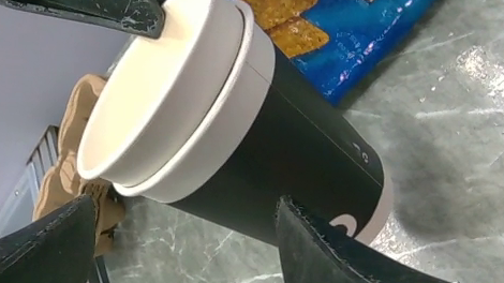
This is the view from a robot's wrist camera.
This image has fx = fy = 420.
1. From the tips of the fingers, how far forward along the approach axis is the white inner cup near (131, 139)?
0.5 centimetres
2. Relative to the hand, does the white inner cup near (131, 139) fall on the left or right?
Left
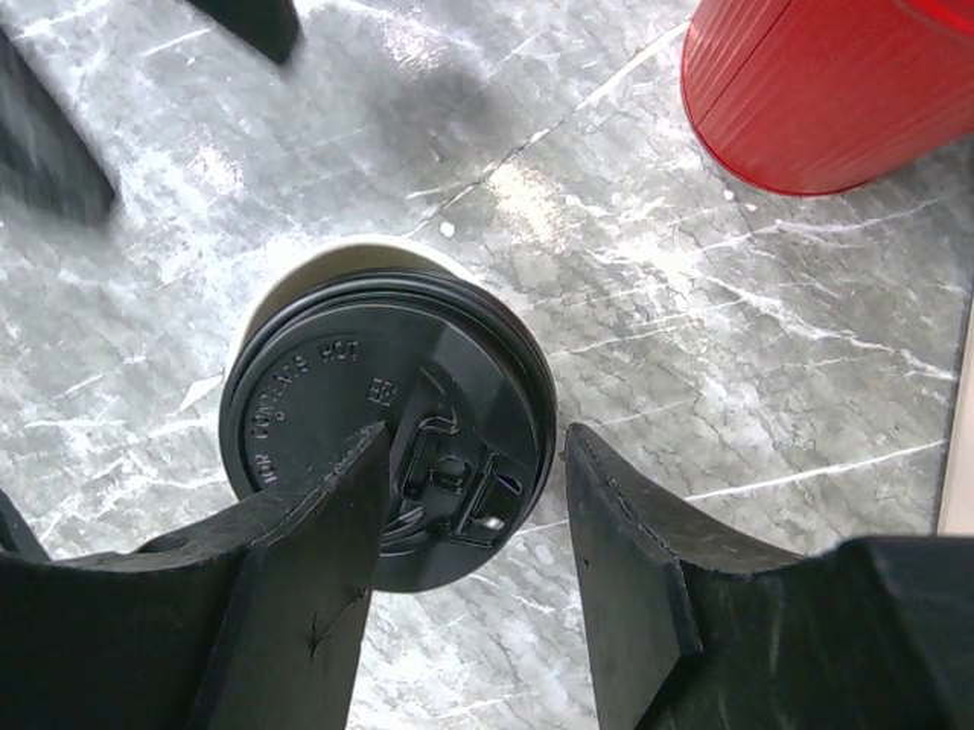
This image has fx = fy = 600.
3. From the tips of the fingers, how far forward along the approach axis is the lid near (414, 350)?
1.2 centimetres
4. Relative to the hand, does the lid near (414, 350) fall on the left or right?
Left
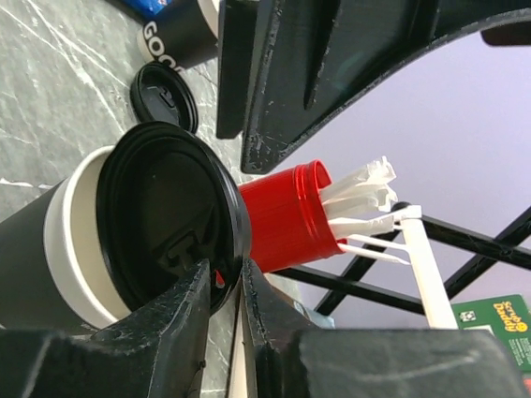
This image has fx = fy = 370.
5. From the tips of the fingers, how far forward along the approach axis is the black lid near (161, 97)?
29.3 centimetres
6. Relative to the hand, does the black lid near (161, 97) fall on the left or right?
Left
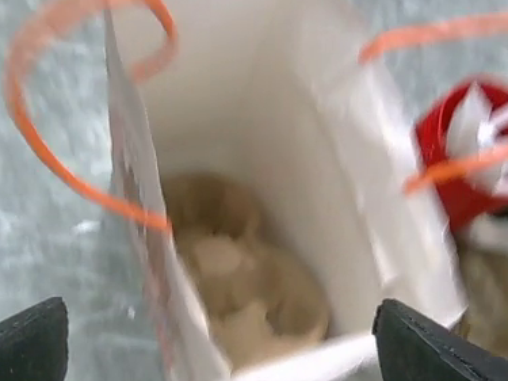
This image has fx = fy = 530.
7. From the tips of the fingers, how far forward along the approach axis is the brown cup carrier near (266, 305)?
14.5 centimetres
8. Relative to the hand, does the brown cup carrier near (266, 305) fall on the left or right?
Right
